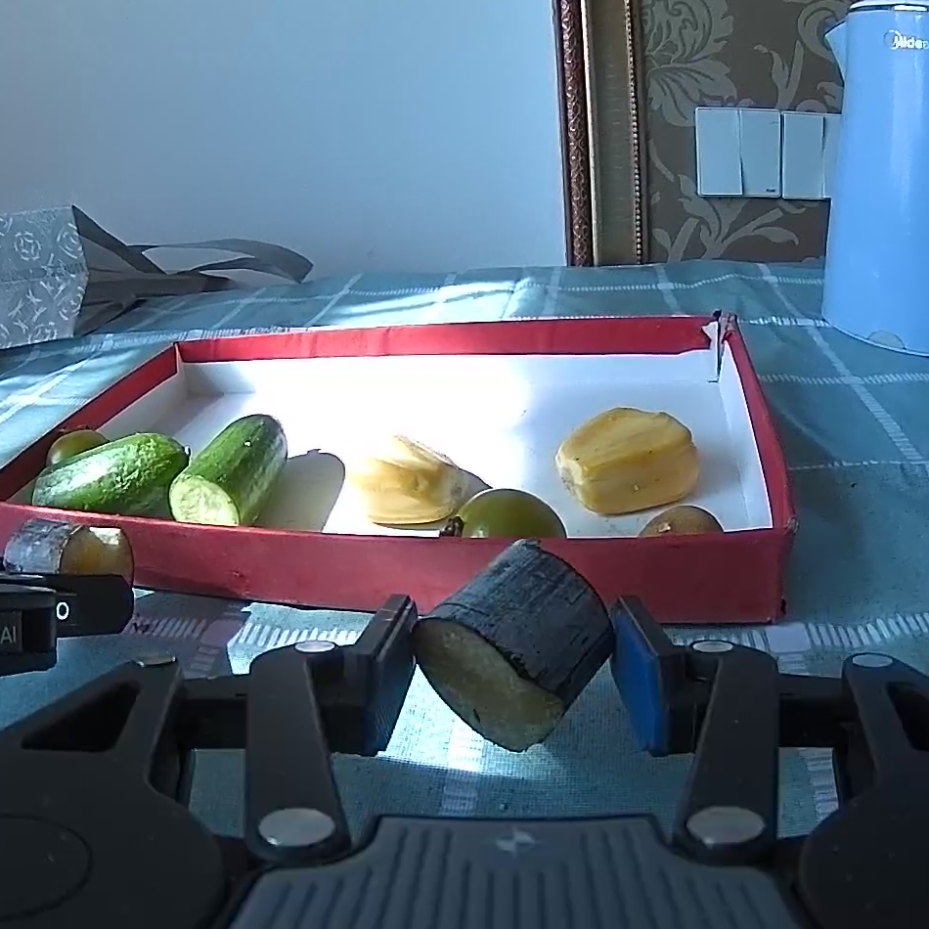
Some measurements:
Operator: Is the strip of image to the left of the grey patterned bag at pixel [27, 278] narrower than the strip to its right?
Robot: Yes
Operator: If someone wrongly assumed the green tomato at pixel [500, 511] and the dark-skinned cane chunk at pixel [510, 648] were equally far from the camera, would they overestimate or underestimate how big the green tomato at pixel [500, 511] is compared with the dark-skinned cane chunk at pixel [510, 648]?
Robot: Underestimate
